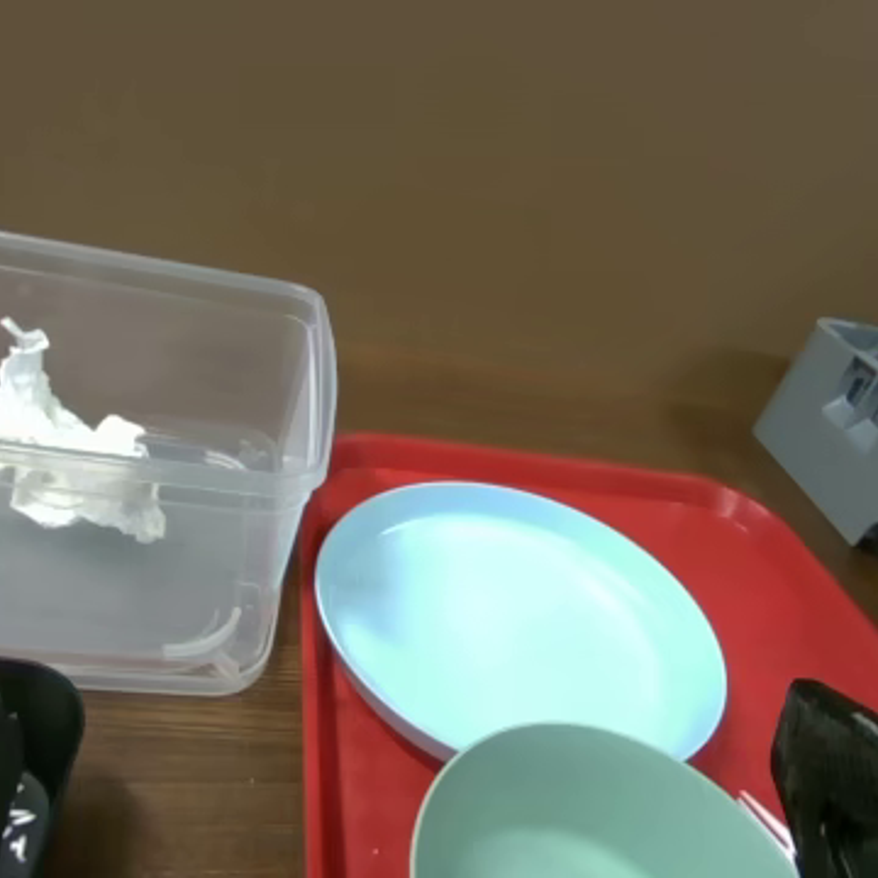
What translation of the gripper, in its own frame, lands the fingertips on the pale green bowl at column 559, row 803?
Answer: 5.6 cm right; 15.6 cm down; 11.6 cm forward.
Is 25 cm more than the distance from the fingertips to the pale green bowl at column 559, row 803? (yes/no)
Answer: Yes.
